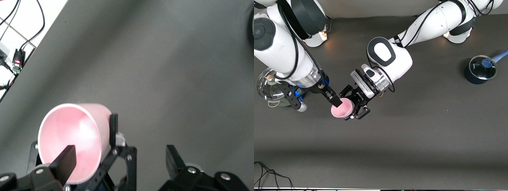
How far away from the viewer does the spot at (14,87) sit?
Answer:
~23.8 inches.
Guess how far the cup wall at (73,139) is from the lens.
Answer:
~8.8 inches.
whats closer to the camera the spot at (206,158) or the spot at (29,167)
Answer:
The spot at (29,167).
